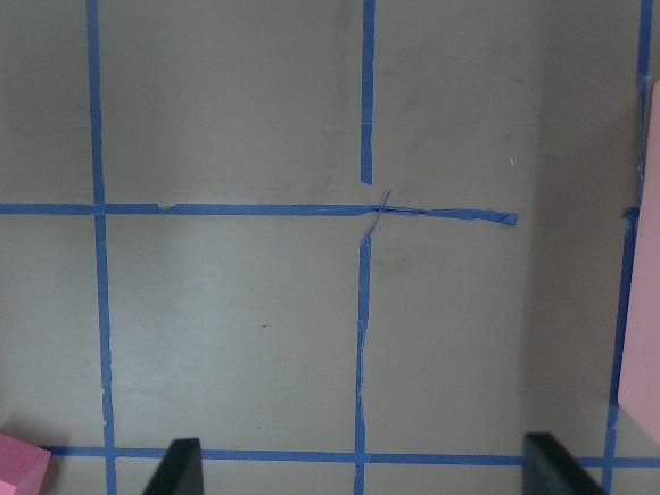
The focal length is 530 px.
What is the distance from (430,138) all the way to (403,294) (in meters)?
0.141

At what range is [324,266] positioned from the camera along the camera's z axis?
0.483 metres

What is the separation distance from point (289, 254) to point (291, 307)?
5.0 cm

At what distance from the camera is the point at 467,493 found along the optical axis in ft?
1.666

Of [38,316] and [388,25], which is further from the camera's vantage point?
[38,316]

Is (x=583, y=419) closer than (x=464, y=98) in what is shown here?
No

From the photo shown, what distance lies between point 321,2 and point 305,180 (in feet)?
0.496

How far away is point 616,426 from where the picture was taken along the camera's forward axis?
1.635 ft

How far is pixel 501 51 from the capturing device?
45.9 centimetres

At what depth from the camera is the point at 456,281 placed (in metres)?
0.483

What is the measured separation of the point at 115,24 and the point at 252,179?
0.178 m

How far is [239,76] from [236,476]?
0.375 metres

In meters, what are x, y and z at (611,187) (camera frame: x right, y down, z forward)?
(0.249, -0.053, 0.472)

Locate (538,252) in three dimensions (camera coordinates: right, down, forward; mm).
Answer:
(188, 4, 479)

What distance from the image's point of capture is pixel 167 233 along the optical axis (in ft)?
1.578

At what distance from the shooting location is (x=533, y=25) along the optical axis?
0.457 metres

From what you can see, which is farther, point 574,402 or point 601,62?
point 574,402

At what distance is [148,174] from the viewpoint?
47.5 cm

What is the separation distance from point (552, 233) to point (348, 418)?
0.829 feet

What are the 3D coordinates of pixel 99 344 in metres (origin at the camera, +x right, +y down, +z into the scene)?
(-0.218, 0.092, 0.494)

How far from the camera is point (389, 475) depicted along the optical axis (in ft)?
1.661
